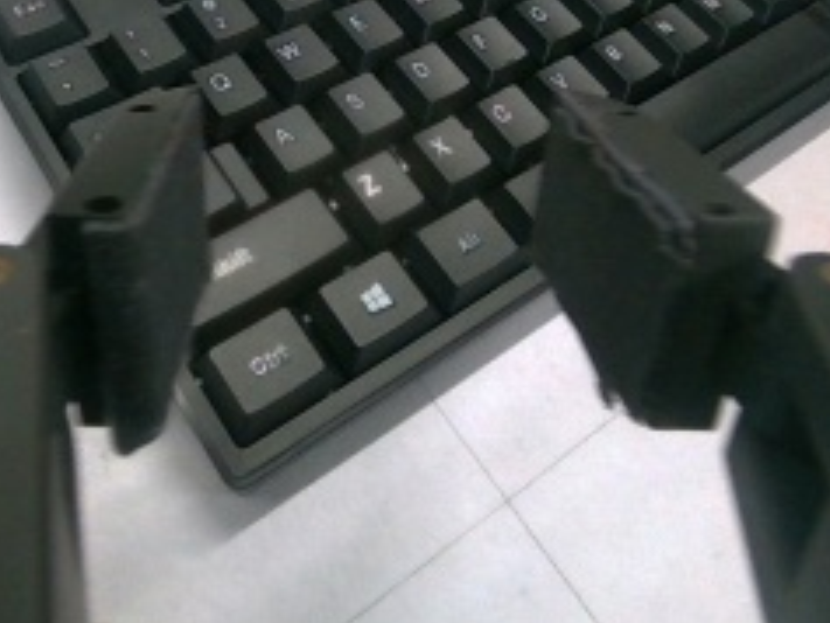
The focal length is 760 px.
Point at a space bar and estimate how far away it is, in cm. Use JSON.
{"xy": [779, 64], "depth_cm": 19.2}
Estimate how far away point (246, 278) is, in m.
0.14
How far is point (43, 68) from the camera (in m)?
0.16
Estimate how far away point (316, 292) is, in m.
0.14
